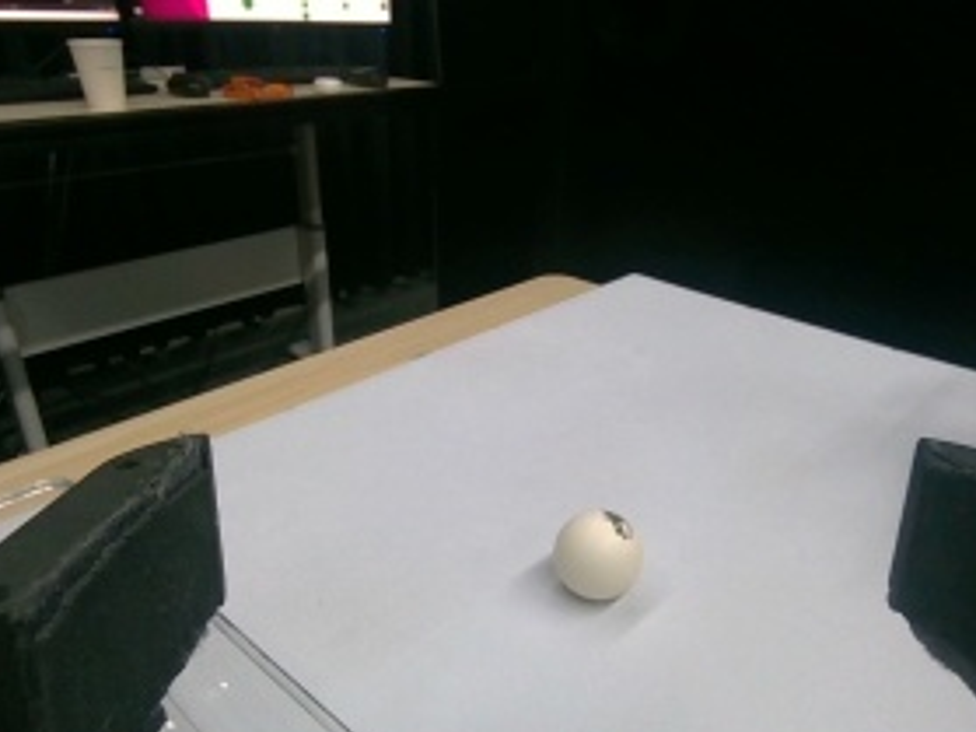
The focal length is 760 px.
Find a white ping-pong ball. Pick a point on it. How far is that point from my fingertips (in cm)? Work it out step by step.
Where the fingertips would meet: at (554, 471), depth ≈ 11.4 cm
White ping-pong ball: at (599, 548), depth ≈ 33.6 cm
Forward = object depth - fingertip depth = 33.6 - 11.4 = 22.2 cm
Right of the fingertips ≈ 3.9 cm
Down from the fingertips ≈ 4.9 cm
Total distance = sqrt(forward^2 + right^2 + down^2) = sqrt(22.2^2 + 3.9^2 + 4.9^2) = 23.1 cm
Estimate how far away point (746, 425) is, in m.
0.51
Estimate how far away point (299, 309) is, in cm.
256.7
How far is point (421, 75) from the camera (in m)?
2.09
